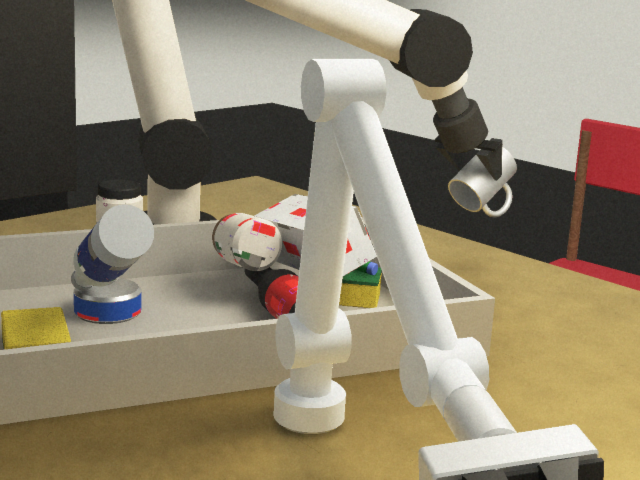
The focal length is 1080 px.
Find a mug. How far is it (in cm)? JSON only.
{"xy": [482, 185], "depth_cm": 173.9}
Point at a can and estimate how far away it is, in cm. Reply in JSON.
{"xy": [109, 302], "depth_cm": 133.2}
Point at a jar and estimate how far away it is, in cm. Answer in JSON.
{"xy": [247, 241], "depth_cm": 139.1}
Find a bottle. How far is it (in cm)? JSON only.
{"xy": [112, 247], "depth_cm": 114.1}
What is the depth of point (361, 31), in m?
1.591
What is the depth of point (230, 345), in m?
1.163
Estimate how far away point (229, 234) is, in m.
1.405
